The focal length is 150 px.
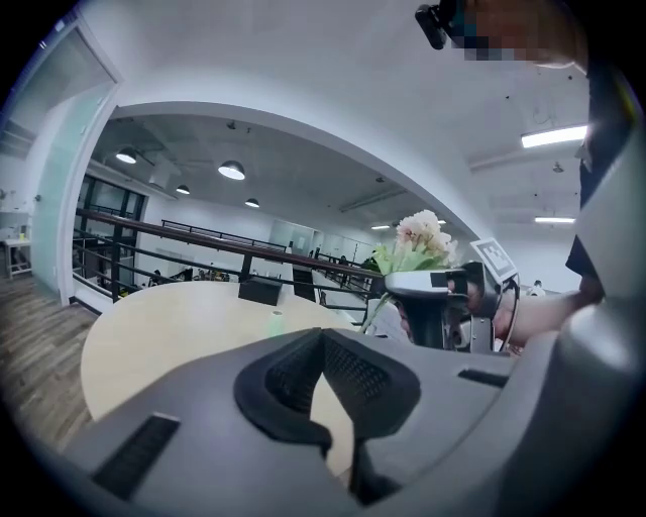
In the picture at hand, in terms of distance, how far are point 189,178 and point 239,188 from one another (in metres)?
2.04

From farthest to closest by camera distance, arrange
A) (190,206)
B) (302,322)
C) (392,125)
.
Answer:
(190,206) > (392,125) > (302,322)

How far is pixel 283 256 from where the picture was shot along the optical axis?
1113mm

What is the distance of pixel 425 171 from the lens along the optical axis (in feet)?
4.98

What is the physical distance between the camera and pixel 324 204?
231.45 inches

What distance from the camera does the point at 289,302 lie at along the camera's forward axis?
83.6 centimetres

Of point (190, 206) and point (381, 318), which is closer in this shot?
point (381, 318)

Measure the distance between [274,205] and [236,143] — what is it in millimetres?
2575

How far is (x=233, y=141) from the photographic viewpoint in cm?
292.8

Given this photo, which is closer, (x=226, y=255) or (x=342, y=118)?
(x=342, y=118)

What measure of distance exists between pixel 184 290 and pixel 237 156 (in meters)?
4.55

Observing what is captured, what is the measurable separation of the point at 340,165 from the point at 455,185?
265.2cm

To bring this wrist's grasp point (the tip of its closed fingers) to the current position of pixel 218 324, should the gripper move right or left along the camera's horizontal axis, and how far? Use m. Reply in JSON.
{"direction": "left", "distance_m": 0.376}

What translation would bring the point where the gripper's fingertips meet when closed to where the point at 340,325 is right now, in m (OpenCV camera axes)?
(0.077, 0.277, 0.581)

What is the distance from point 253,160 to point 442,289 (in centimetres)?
499.8

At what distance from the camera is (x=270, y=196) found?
526.7cm

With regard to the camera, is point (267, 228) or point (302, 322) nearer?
point (302, 322)

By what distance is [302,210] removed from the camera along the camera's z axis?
5.68 m

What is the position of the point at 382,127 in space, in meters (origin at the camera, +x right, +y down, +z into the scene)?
(0.625, -1.367, 1.264)

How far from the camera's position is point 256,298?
0.70m

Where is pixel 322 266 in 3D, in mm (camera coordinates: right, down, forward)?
(-3, 73, 1187)

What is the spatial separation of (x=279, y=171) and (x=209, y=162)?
2.35 metres

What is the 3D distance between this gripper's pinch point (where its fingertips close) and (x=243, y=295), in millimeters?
710

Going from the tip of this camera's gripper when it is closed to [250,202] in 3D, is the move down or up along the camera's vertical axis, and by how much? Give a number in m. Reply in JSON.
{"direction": "up", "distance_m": 1.993}

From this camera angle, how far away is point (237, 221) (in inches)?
206.98

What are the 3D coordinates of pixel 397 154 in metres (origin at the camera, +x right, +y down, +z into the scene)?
(0.789, -1.084, 1.348)

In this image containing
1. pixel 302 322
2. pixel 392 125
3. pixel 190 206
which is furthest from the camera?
pixel 190 206
